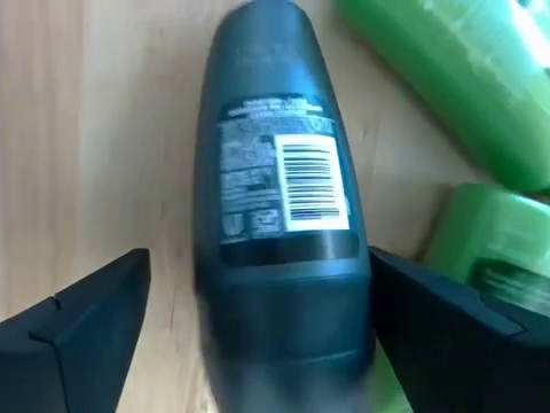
From the end effector fingertips to the dark grey oval tube at <281, 172> it is 3.9cm.
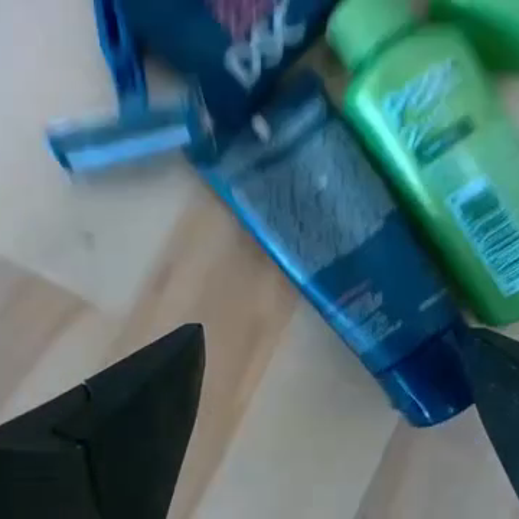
From the end effector fingertips to the slim blue razor at <124, 100> it is 8.8cm.
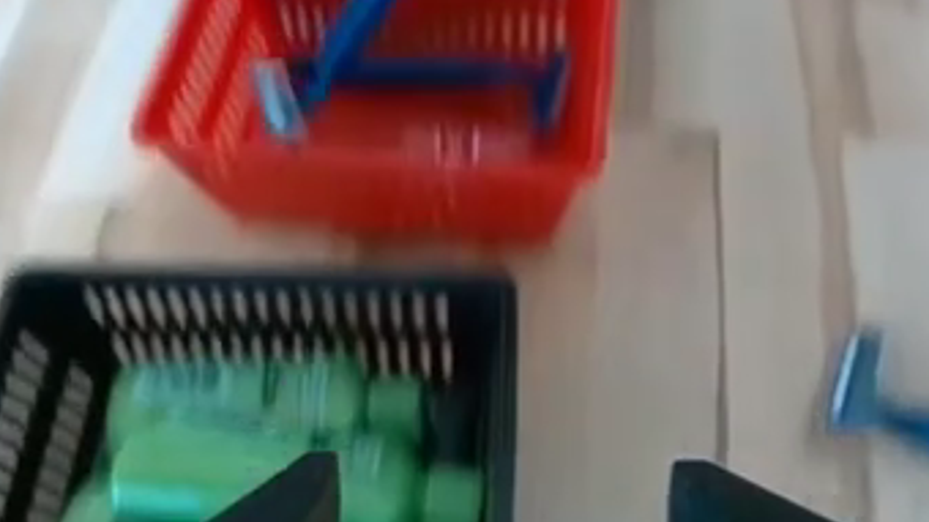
From the end effector fingertips to the black basket at <25, 455> it is 20.8cm.
